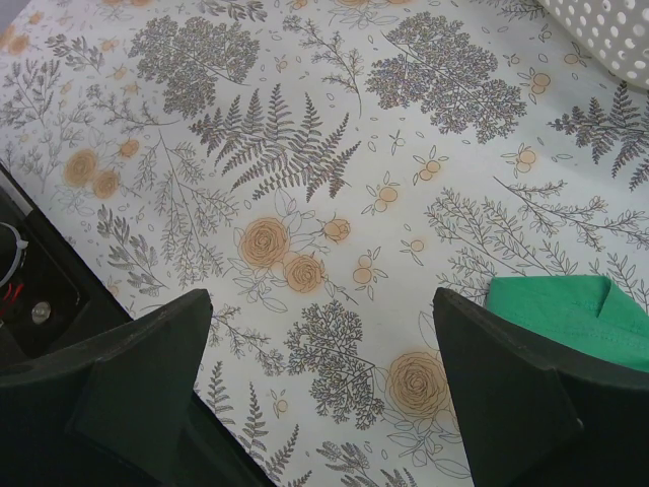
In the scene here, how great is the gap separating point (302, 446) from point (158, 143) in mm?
280

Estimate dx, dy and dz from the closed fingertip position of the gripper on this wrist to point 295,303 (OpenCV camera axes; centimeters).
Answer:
(-1.9, 2.0, 13.2)

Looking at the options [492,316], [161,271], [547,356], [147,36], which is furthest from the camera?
[147,36]

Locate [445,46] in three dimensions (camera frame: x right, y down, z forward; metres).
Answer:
(0.093, -0.155, 0.303)

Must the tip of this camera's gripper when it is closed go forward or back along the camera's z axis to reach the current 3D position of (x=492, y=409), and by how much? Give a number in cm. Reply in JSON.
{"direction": "back", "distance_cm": 5.2}

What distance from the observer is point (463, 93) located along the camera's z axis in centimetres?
28.8

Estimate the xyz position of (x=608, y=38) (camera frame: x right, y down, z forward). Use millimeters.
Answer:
(171, -126, 237)

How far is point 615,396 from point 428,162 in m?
0.24

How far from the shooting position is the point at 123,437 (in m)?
0.09

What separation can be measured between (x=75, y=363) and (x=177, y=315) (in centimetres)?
3.9

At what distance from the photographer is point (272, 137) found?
0.33 metres

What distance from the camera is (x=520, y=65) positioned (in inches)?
11.09

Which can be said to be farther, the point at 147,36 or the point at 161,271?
the point at 147,36

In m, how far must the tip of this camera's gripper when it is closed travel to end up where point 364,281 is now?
0.13

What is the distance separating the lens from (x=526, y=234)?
0.25m

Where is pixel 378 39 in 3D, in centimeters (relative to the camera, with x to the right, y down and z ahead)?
(4.4, -17.0, 32.2)

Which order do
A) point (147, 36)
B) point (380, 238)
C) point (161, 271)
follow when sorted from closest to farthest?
point (380, 238) < point (161, 271) < point (147, 36)

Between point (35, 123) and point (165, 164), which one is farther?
point (35, 123)

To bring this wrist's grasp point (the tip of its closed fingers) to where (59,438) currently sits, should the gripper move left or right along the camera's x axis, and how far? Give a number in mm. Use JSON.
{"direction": "left", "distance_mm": 43}

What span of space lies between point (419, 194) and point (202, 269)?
6.81 inches

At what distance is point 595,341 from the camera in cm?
21.1

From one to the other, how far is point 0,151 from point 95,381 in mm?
475

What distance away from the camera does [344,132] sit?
30.7cm

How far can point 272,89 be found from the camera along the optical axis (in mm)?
338

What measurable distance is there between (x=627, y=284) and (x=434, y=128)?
0.511 ft

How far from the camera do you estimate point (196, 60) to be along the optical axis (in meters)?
0.37
